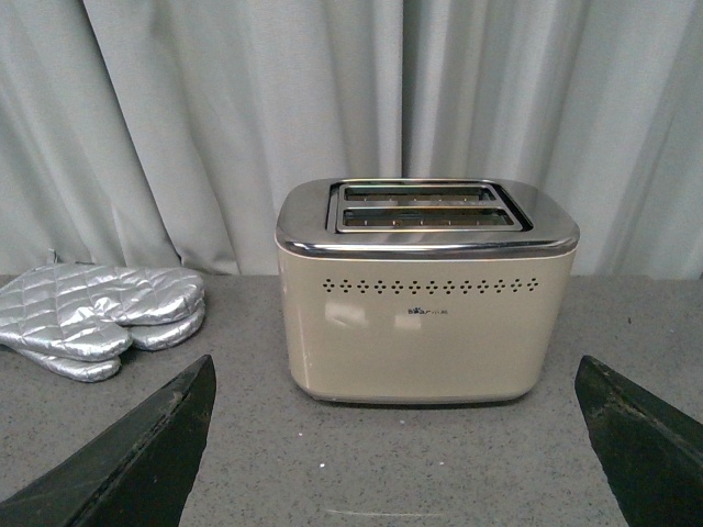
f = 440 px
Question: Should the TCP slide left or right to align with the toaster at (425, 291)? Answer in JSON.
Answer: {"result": "right"}

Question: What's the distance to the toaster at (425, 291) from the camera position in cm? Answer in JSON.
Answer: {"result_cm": 33.7}

